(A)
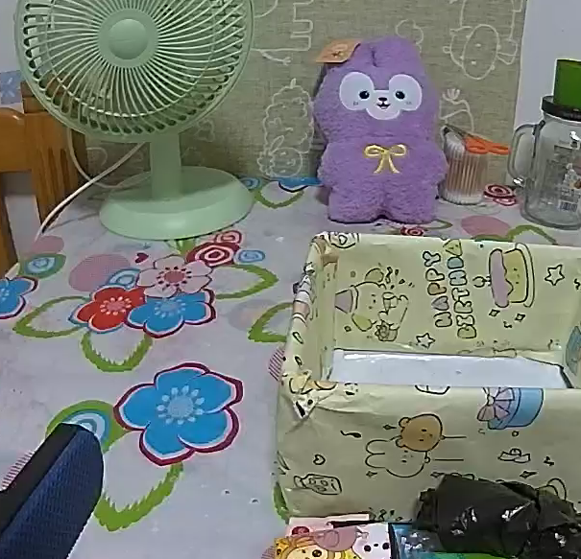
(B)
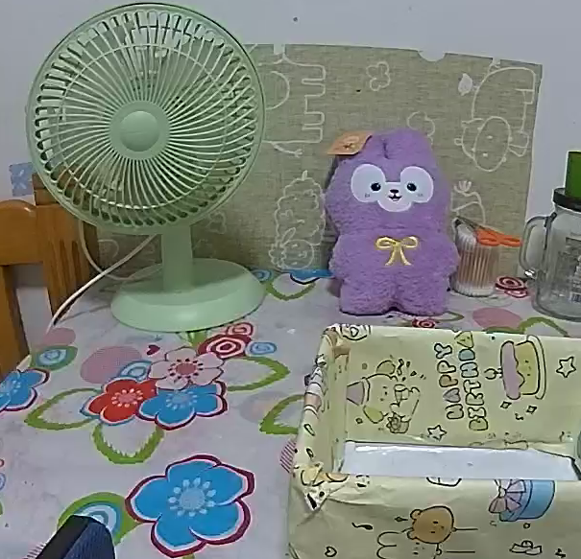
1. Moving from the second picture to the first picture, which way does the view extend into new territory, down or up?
down
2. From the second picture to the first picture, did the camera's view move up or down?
down
